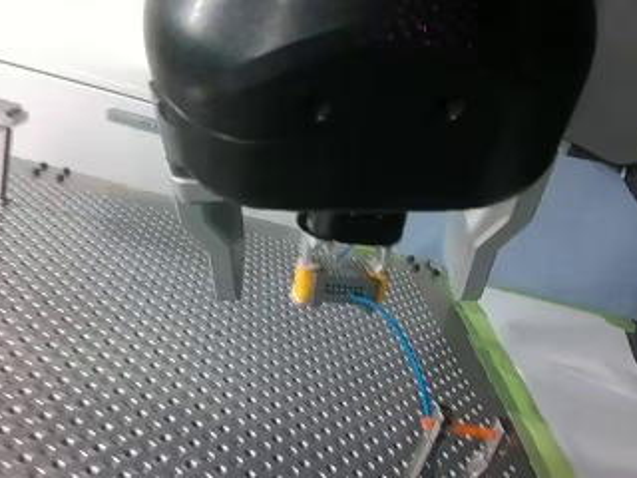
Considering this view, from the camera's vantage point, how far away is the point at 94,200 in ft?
2.474

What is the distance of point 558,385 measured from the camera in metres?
0.682

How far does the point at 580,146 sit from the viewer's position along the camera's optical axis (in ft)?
4.392

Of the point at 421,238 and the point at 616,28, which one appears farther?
the point at 616,28

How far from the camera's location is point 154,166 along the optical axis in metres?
1.251

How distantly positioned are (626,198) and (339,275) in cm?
107.0

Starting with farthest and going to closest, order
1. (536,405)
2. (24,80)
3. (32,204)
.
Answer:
1. (24,80)
2. (32,204)
3. (536,405)

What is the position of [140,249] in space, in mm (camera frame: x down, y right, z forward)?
(12, -198, 667)

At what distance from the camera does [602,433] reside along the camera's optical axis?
616mm

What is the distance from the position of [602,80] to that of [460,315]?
2.510ft

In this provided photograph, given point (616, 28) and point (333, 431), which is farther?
point (616, 28)

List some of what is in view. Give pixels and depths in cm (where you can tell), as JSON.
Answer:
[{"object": "T-headed post", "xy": [0, 150], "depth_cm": 63.6}, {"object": "connector", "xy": [337, 287], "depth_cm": 40.7}, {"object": "cable", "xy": [413, 361]}]

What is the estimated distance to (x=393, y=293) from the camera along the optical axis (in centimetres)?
76.8

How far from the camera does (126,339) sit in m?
0.506

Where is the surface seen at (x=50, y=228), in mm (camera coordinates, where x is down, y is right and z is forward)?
(-12, -290, 650)

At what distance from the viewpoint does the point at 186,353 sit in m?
0.511

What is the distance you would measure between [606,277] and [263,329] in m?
0.739

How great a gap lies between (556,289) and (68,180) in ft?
2.590
